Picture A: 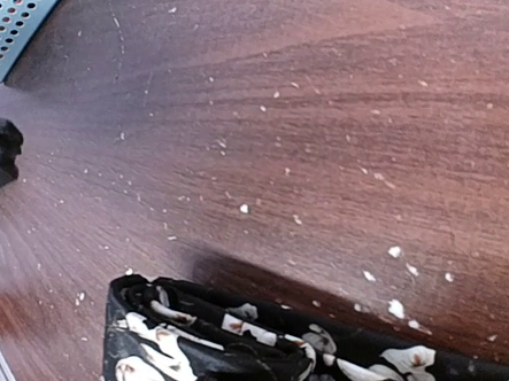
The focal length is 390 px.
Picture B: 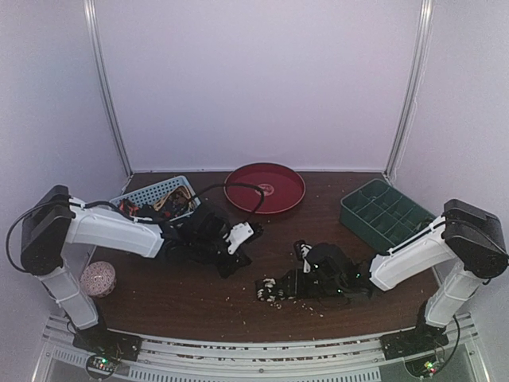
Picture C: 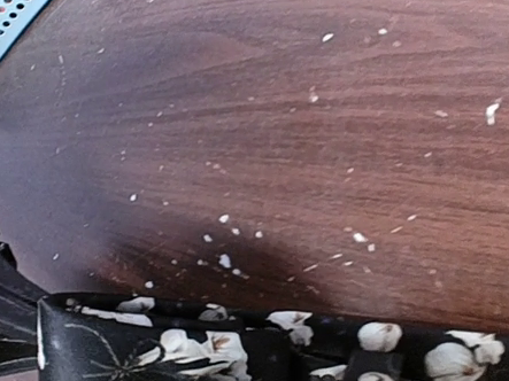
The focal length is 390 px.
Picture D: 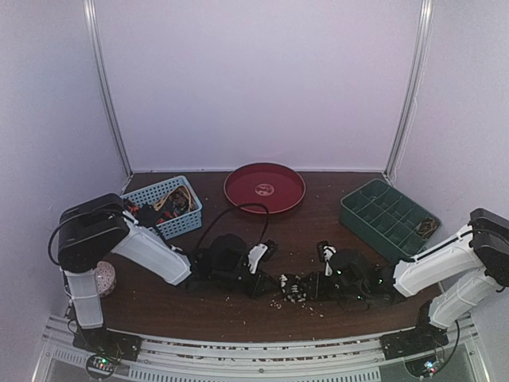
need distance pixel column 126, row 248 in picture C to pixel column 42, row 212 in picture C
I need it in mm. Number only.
93
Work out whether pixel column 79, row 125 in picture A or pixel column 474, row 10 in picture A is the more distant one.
pixel column 79, row 125 in picture A
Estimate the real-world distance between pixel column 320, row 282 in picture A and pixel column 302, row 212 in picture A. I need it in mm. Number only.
22
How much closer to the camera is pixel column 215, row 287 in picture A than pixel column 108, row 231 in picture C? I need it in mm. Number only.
41
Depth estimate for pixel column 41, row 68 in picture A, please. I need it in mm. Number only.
309
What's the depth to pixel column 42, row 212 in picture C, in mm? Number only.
221
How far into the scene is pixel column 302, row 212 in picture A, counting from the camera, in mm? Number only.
120
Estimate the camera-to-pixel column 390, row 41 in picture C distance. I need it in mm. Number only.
123
